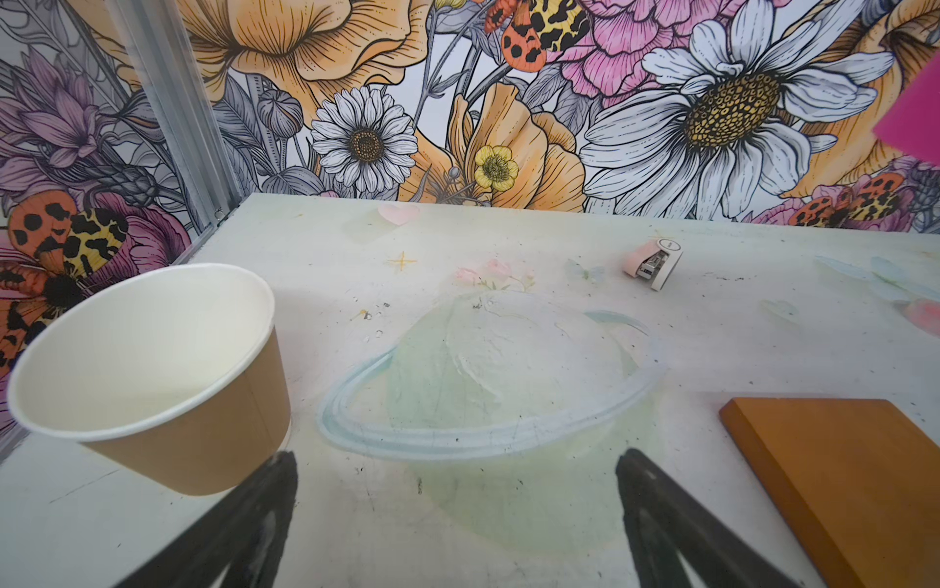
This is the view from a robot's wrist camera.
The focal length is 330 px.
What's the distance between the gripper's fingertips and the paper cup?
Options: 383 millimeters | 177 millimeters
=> 177 millimeters
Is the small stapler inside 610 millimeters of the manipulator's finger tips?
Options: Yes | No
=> Yes
